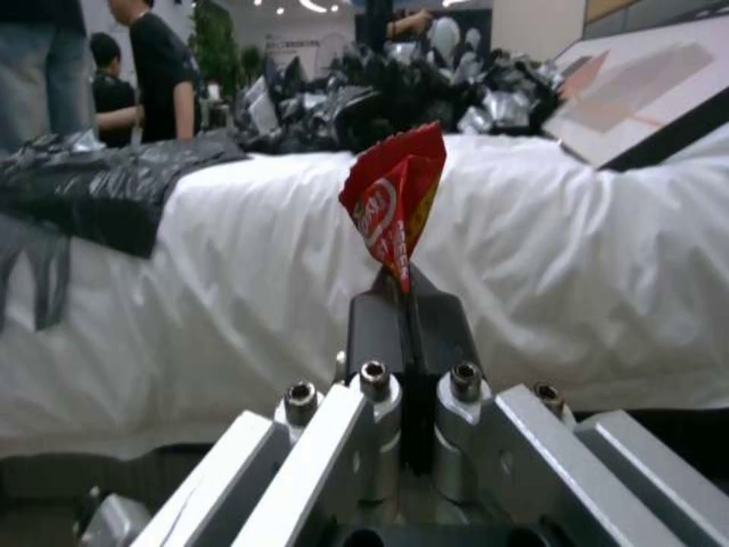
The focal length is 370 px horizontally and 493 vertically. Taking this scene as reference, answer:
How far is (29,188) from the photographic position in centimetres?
53.0

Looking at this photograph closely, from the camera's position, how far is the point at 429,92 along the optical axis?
3.181 ft

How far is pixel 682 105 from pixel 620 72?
36.8 cm

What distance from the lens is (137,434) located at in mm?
564

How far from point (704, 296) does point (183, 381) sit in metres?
0.655

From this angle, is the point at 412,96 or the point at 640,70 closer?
the point at 640,70

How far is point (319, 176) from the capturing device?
50.2 centimetres

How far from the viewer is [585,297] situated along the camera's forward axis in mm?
413

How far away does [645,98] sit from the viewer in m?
0.587

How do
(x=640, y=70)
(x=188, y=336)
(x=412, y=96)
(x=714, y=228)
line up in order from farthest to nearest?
1. (x=412, y=96)
2. (x=640, y=70)
3. (x=188, y=336)
4. (x=714, y=228)

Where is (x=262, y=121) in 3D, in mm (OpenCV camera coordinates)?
(-266, -292, 948)

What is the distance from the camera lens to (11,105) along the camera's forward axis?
987mm

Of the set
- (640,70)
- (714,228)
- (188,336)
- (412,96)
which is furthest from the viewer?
(412,96)

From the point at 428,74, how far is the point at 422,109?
70 millimetres

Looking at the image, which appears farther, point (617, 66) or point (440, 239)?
point (617, 66)

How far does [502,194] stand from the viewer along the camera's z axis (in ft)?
1.433

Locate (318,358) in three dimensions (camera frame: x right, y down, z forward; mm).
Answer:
(-60, 83, 476)

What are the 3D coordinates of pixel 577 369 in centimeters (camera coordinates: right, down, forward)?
(25.0, 8.6, 42.9)

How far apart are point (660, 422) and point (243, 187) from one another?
58.4 cm

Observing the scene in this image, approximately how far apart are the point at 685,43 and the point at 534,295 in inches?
22.22

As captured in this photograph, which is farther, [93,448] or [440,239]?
[93,448]

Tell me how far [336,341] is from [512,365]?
8.48 inches

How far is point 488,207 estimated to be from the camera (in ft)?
1.429
